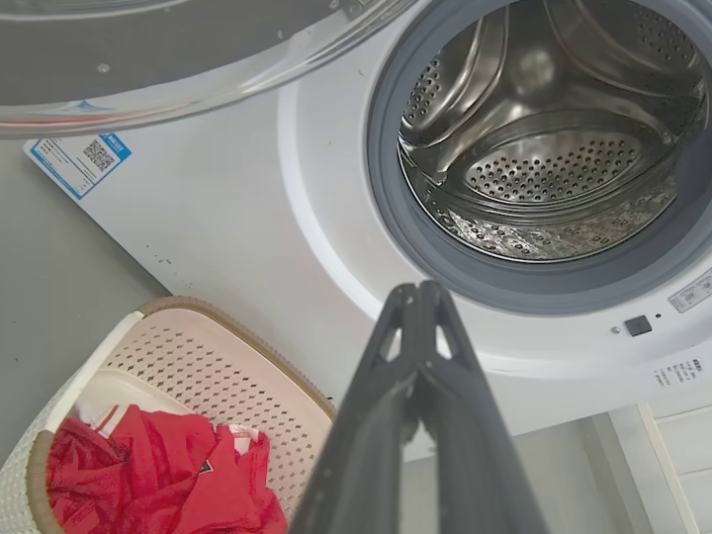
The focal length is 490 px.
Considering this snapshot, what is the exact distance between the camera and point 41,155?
0.577 meters

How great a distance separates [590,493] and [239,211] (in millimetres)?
1474

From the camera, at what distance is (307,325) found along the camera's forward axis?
0.588m

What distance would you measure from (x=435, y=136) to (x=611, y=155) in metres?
0.293

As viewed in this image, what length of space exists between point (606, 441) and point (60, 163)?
6.047 ft

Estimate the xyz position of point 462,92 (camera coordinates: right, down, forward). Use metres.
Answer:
(0.169, -0.281, 0.760)

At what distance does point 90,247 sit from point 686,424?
6.307 feet

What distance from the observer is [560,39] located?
0.677m

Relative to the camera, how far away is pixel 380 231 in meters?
0.506

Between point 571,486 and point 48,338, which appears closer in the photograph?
point 48,338

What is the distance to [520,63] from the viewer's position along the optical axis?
714mm

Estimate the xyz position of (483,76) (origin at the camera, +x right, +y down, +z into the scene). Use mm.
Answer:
(198, -301, 740)

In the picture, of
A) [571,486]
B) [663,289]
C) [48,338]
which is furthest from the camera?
[571,486]

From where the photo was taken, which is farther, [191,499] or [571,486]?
[571,486]

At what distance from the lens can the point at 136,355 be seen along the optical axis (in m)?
0.528

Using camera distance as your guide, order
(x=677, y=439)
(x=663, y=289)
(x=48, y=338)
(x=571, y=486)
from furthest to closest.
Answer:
1. (x=677, y=439)
2. (x=571, y=486)
3. (x=48, y=338)
4. (x=663, y=289)

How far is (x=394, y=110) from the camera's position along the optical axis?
430 millimetres

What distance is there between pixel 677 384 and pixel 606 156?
41.8 cm

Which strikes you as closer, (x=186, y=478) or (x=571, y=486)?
(x=186, y=478)

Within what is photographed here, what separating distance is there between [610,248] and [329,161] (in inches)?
12.02

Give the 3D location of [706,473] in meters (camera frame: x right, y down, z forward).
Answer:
(1.232, 0.735, 1.538)

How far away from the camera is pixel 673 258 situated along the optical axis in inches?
16.58

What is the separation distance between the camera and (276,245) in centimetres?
53.4
